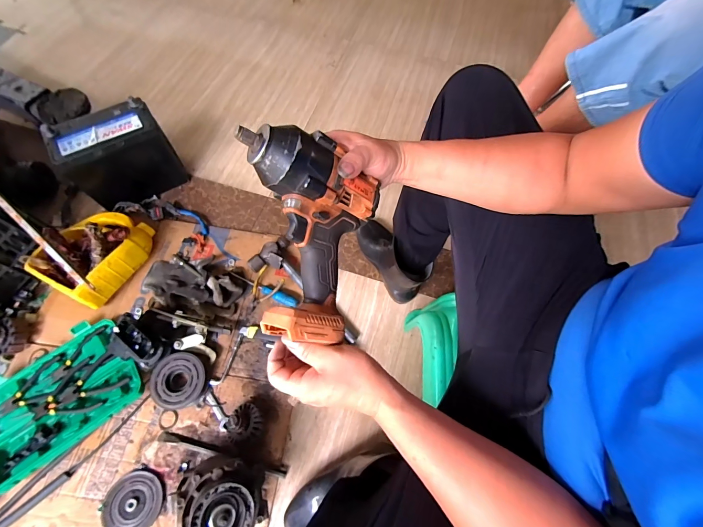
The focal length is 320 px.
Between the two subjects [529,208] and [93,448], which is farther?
[93,448]

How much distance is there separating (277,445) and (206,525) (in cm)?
20.9

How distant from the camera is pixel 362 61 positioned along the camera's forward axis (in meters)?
1.220

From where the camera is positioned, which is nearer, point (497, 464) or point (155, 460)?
point (497, 464)

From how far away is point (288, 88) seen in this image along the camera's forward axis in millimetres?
1124

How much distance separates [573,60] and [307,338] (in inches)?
28.67

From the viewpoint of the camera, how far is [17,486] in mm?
611

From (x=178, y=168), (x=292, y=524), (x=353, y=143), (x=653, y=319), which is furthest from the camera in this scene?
(x=178, y=168)

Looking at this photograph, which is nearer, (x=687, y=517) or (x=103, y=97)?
(x=687, y=517)

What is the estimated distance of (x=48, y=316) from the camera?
0.760 m

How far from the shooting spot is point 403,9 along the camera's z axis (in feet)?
4.856

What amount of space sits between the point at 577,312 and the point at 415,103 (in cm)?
102.9

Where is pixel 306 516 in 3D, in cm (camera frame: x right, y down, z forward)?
(-8.4, 46.7, 58.6)

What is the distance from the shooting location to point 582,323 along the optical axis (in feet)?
1.115

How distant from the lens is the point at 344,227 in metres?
0.367

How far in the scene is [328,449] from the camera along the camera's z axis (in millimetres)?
667

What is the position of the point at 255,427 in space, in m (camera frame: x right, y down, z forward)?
(-0.190, 0.326, 0.630)

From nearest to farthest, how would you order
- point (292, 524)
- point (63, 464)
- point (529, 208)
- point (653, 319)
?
1. point (653, 319)
2. point (529, 208)
3. point (292, 524)
4. point (63, 464)

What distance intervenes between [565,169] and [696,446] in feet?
0.917

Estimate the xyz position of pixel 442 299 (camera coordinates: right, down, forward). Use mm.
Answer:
(183, 73, 637)

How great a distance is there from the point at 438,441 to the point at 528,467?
0.313 ft

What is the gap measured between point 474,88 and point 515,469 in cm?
49.8

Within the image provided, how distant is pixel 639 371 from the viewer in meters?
0.234
